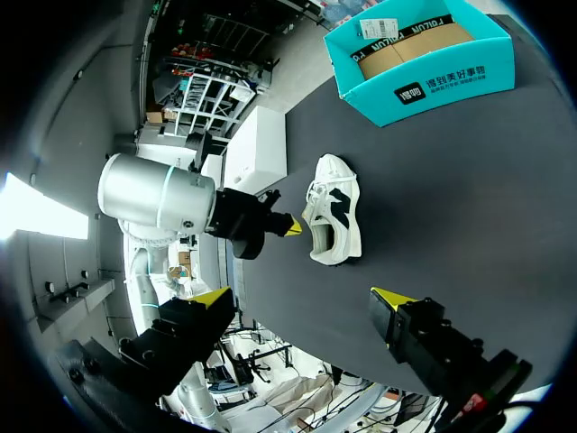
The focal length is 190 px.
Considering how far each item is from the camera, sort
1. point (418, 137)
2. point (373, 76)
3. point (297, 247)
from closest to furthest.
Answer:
point (418, 137)
point (373, 76)
point (297, 247)

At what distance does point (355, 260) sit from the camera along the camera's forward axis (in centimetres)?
46.1

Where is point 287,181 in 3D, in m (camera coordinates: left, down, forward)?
(0.057, -0.154, 0.710)

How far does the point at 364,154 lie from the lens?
1.466ft

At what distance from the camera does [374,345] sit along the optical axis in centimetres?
38.6

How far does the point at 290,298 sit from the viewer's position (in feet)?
2.191

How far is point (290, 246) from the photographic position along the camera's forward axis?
2.231 feet

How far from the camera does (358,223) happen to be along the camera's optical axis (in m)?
0.461

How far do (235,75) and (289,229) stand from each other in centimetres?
344.8

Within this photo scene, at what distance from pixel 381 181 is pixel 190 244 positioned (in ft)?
13.391

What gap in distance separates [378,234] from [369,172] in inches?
6.06

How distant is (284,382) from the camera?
110.4 cm

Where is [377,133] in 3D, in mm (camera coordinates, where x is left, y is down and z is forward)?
(-190, -225, 414)

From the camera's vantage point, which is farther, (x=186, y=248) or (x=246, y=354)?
(x=186, y=248)

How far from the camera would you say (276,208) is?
0.766 m

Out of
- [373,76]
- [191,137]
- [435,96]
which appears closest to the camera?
[435,96]

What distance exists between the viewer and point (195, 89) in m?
2.442

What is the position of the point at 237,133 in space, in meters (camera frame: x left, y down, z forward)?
(0.321, -0.443, 0.831)

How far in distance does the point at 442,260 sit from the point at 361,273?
0.207 meters

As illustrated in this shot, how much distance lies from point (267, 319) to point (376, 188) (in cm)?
75.8

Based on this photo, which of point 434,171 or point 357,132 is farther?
point 357,132

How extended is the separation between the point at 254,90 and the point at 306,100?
3002 mm

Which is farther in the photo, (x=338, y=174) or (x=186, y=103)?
(x=186, y=103)
